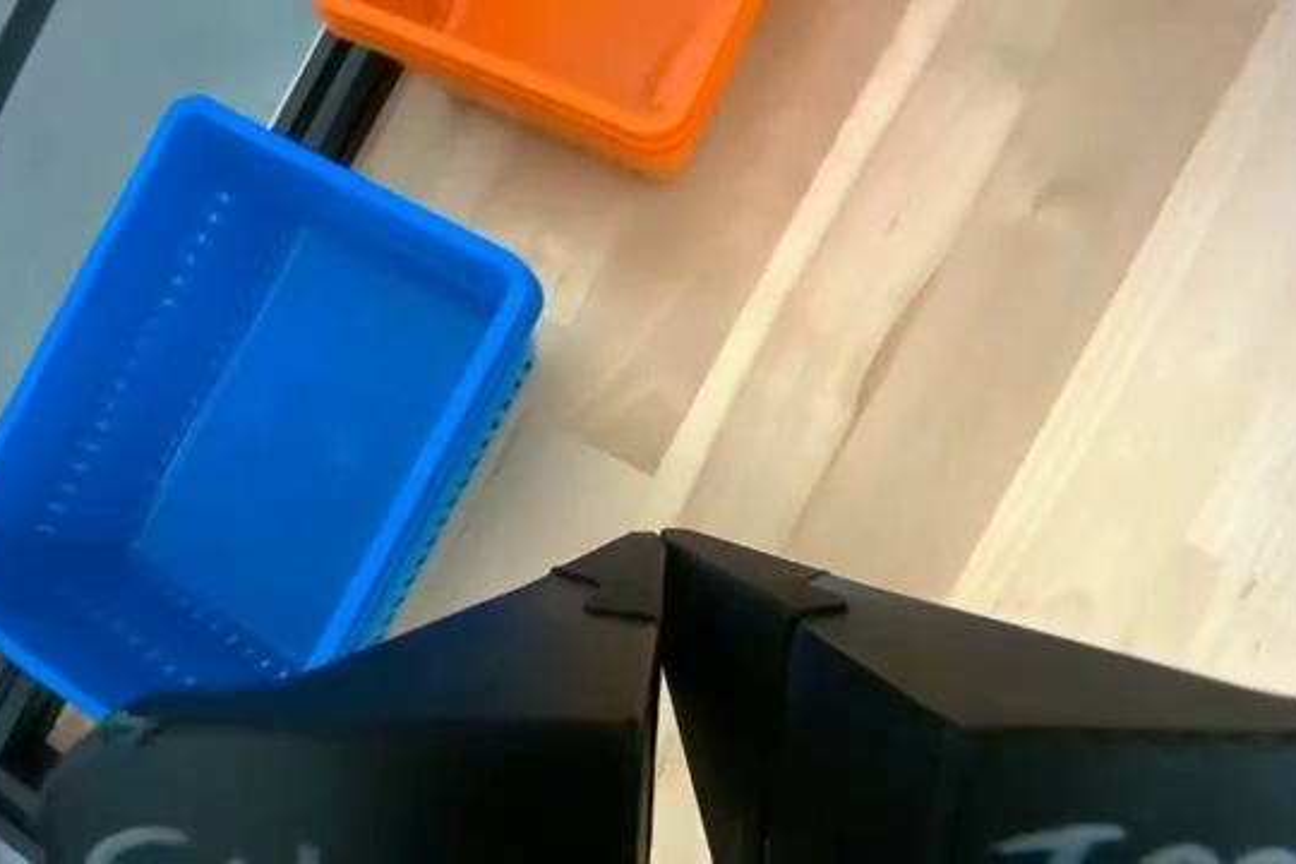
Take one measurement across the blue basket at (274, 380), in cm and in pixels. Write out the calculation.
Physical size ~ 16.1 cm
Edge pixels: (91, 713), (376, 187)
Size in pixels = sqrt((376 - 91)**2 + (713 - 187)**2) = 598 px
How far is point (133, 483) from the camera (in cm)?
27.0
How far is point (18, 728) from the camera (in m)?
0.273
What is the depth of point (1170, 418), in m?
0.223
